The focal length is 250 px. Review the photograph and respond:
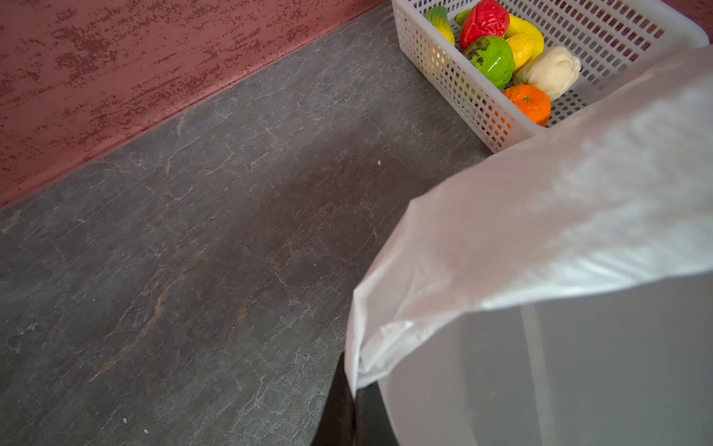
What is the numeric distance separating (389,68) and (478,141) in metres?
0.200

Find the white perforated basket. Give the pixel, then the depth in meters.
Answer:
[444,73], 0.362 meters

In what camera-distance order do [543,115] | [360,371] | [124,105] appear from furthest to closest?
[124,105], [543,115], [360,371]

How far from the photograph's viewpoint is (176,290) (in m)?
0.331

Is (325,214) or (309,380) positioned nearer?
(309,380)

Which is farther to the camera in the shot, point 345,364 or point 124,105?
point 124,105

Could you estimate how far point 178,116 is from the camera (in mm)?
435

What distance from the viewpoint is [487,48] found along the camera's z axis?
34.0 cm

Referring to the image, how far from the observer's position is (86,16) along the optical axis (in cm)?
31.4

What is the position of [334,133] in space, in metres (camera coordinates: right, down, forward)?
(-0.031, -0.131, 0.404)

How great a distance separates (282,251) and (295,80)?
293 mm

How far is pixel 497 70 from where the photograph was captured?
1.128 feet

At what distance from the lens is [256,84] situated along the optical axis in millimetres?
450

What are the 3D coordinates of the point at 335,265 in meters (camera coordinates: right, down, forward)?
(-0.024, 0.055, 0.330)

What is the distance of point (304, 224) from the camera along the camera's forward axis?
1.157 ft

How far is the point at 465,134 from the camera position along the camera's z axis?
391mm

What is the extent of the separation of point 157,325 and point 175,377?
0.066m

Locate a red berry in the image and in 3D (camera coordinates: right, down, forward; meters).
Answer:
(484, 21), at (0.199, -0.284, 0.381)

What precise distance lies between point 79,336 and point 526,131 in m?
0.580
